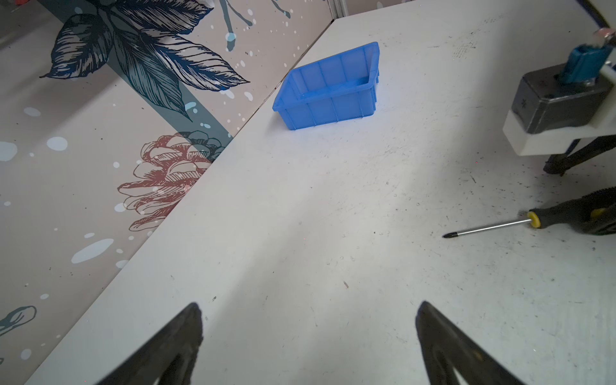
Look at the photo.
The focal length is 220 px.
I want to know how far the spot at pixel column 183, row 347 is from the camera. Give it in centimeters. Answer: 8.1 cm
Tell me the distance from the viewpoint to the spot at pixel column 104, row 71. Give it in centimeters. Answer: 39.5 cm
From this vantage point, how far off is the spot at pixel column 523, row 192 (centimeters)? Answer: 22.6 cm
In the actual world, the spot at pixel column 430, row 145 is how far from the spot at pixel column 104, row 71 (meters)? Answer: 0.571 m
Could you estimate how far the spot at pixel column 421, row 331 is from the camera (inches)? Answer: 3.5 in
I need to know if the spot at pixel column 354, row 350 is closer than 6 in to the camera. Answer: nope
